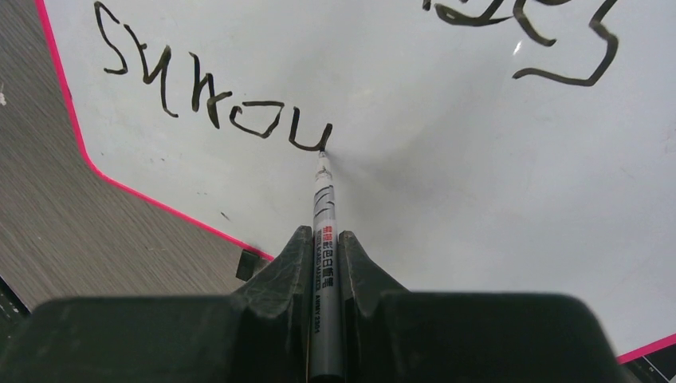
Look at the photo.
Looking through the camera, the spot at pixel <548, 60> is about 5.3 in away.
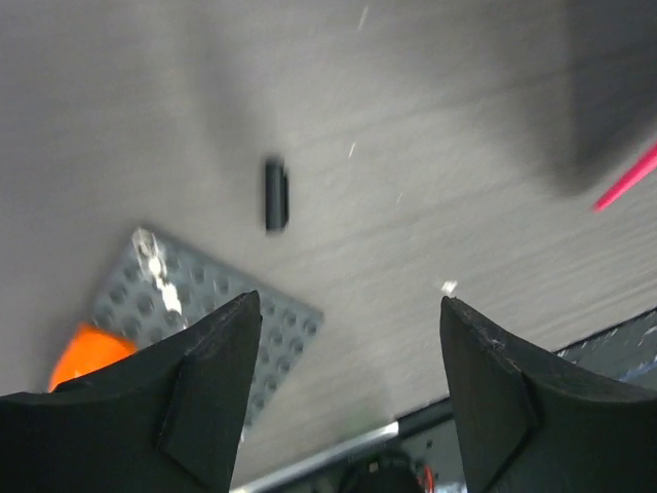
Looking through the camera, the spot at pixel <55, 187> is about 9.3 in away.
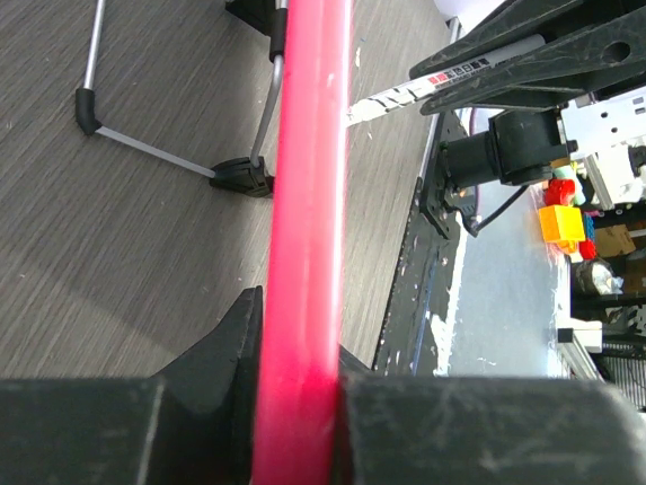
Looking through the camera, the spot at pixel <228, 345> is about 3.8 in away.
